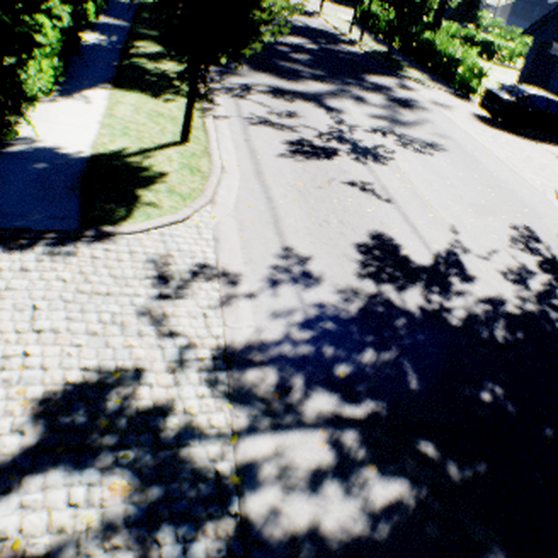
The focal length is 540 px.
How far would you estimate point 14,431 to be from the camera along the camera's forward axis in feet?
16.2

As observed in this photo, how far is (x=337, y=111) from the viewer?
52.1 feet

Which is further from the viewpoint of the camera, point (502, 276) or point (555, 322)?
point (502, 276)

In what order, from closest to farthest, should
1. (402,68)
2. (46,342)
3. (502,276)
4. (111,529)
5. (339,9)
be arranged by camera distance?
(111,529) → (46,342) → (502,276) → (402,68) → (339,9)

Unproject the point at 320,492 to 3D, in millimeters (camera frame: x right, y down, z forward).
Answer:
(400, 1817, 4908)

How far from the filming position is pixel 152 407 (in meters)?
5.37

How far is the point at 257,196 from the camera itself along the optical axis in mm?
9652

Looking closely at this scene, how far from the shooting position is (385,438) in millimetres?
5530

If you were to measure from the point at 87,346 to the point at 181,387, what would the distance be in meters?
1.01

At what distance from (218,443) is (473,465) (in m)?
2.51

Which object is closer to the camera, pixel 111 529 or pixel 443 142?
pixel 111 529

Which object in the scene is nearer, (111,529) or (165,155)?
(111,529)

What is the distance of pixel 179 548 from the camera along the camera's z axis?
4.33 meters

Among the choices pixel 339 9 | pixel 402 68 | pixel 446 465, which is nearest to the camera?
pixel 446 465

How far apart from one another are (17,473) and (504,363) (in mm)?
5384

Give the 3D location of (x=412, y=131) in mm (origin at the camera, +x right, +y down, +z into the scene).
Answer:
(4103, -4544, 15926)

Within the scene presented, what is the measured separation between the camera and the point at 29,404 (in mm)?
5180

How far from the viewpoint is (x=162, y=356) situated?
5.95 m

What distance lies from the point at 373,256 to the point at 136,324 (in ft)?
12.9

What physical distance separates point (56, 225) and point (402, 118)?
12.6 m

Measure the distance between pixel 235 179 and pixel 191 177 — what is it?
2.97ft

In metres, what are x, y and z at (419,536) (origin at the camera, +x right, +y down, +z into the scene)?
(1.21, 2.16, 4.69)

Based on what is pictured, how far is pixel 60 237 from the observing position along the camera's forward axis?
7295 mm
